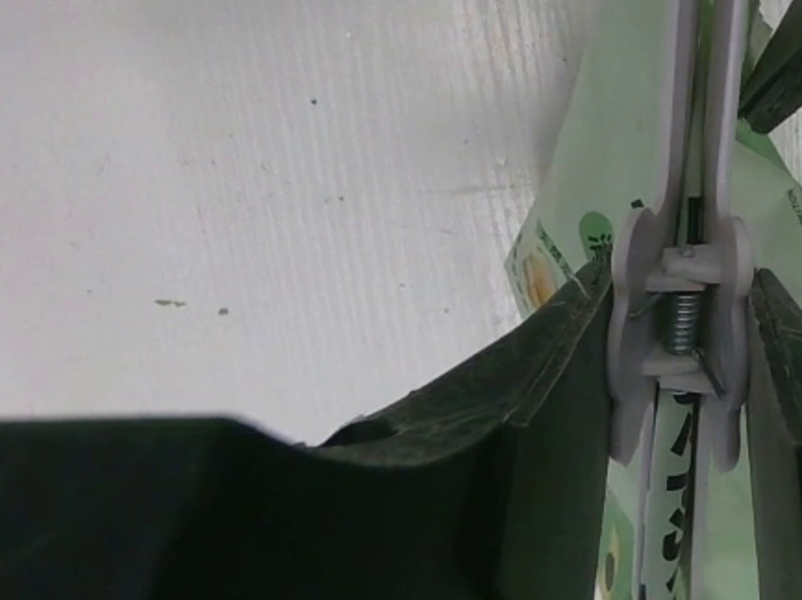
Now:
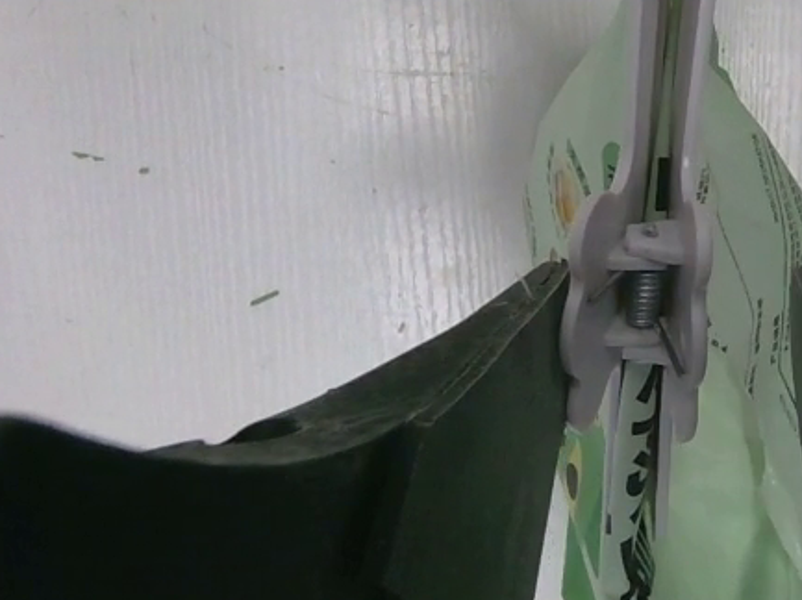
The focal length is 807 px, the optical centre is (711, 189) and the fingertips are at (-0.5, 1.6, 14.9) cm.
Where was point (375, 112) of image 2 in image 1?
[438, 232]
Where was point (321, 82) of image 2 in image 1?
[381, 208]
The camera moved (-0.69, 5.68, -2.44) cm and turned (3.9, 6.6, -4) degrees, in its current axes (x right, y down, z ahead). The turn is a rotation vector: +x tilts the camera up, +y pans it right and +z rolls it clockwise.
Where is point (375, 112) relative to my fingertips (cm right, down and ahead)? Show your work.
Same point in image 1: (438, 232)
Lens distortion: small
Corrected for the turn = (438, 232) rotated by (-3.9, -6.6, 4) degrees = (323, 267)
Shift in y = 267 − 112 = 155 px
Pixels from centre = 267 − 189 = 78 px
Depth = (focal length × move down − pixels from centre × move ahead) / shift = (807 × 5.68 − 78 × (-2.44)) / 155 = (4583.76 − (-190.32)) / 155 = 4774.08 / 155 = 30.8 cm
Right of the camera = (x − centre x) × depth / focal length = (375 − 711) × 30.8 / 807 = -12.8 cm
Down from the camera = (y − centre y) × depth / focal length = (112 − 189) × 30.8 / 807 = -2.9 cm
Offset = (right, down, depth) − fingertips = (-12.8, -2.9, 30.8) − (-0.5, 1.6, 14.9) = (-12.3, -4.5, 15.9) cm
Between the fingers? no
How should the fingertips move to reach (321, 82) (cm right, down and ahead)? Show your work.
Same point in image 1: (381, 208)
Lens distortion: small
Corrected for the turn = (381, 208) rotated by (-3.9, -6.6, 4) degrees = (263, 238)
Shift in y = 238 − 82 = 156 px
Pixels from centre = 238 − 189 = 49 px
Depth = (focal length × move down − pixels from centre × move ahead) / shift = (807 × 5.68 − 49 × (-2.44)) / 156 = (4583.76 − (-119.56)) / 156 = 4703.32 / 156 = 30.1 cm
Right of the camera ≈ -14.7 cm
Down from the camera ≈ -4.0 cm
Offset = (right, down, depth) − fingertips = (-14.7, -4.0, 30.1) − (-0.5, 1.6, 14.9) = (-14.2, -5.6, 15.2) cm
Between the fingers? no
